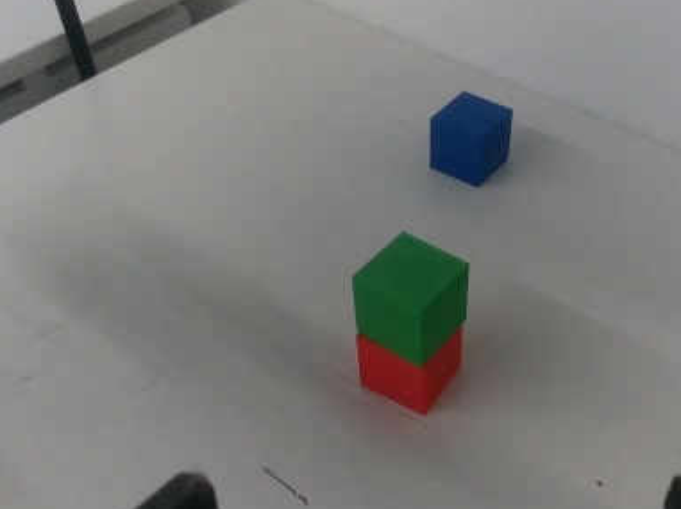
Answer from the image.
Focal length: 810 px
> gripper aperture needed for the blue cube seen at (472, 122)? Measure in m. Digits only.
0.072
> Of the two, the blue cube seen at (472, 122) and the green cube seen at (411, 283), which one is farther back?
blue cube
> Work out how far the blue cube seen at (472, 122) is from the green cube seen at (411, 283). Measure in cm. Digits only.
24.4
